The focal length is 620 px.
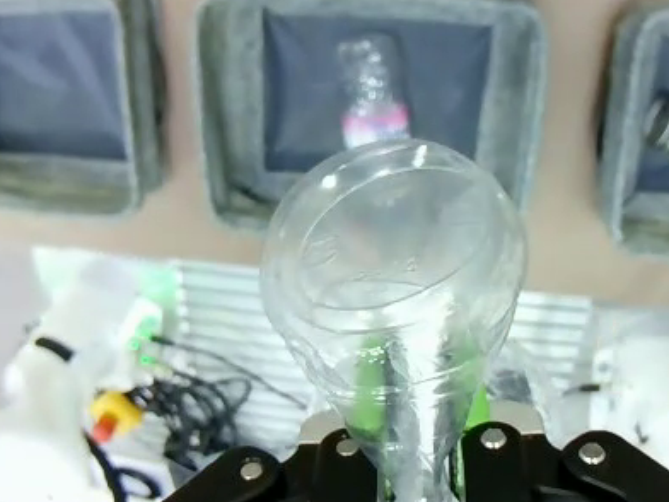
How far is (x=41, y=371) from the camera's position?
70.5 cm

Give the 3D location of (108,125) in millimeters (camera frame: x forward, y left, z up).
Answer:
(619, 239, 127)

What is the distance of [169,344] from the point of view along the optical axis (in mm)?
907

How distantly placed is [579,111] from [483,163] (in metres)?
0.104

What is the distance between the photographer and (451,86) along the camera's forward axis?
1.791 ft

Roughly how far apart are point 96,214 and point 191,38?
20.8cm

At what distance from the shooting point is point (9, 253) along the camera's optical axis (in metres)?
1.918

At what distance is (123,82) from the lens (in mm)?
508

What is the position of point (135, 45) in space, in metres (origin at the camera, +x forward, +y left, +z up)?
(0.518, 0.180, 0.179)

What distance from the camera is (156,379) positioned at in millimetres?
951

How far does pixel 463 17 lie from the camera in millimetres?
509

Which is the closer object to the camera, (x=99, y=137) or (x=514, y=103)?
(x=514, y=103)

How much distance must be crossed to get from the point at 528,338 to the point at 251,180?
474 mm

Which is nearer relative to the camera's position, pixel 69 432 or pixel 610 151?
pixel 610 151

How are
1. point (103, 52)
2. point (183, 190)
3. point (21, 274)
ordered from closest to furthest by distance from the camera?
point (103, 52), point (183, 190), point (21, 274)

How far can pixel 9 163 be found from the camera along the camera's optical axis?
2.174 feet

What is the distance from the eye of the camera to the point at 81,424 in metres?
0.702

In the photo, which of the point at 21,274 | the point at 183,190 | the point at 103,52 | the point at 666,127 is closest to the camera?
the point at 666,127

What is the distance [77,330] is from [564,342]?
673 millimetres

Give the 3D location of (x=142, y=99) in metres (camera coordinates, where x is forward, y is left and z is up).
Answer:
(0.547, 0.179, 0.136)

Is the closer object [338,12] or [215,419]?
[338,12]

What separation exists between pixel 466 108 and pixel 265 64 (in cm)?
19.1

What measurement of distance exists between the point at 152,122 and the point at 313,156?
0.160 m
